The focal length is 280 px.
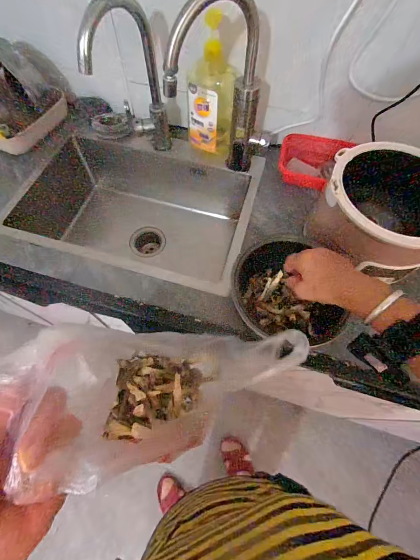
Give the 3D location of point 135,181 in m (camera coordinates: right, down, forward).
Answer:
(-0.254, -0.335, 0.923)

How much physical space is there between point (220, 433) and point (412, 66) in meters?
1.342

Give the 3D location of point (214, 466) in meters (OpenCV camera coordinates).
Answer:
(0.017, 0.769, 1.160)

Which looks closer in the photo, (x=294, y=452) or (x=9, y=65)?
(x=9, y=65)

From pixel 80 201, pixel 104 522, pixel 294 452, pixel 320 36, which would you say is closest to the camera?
pixel 320 36

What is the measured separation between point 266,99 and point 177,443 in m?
0.758

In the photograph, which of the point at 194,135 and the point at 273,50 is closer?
the point at 273,50

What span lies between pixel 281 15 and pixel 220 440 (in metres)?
1.412

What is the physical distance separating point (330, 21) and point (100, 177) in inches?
27.91

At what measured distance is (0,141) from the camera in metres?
0.672

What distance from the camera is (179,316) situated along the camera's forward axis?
0.560m

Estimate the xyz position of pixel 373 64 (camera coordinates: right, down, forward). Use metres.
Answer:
(0.323, -0.426, 0.542)

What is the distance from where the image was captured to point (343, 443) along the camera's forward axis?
1075 mm

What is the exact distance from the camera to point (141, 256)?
2.855 ft

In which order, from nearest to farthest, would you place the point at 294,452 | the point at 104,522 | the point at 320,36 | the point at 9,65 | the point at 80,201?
the point at 320,36, the point at 9,65, the point at 80,201, the point at 104,522, the point at 294,452

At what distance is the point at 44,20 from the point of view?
922 millimetres

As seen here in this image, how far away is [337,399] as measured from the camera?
1.111 m

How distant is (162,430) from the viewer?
1.357 ft

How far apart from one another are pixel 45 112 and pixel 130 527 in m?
1.396

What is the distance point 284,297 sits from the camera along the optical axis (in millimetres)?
530

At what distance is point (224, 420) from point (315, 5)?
1379 mm

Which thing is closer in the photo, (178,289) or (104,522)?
(178,289)

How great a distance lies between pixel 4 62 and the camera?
0.619 metres
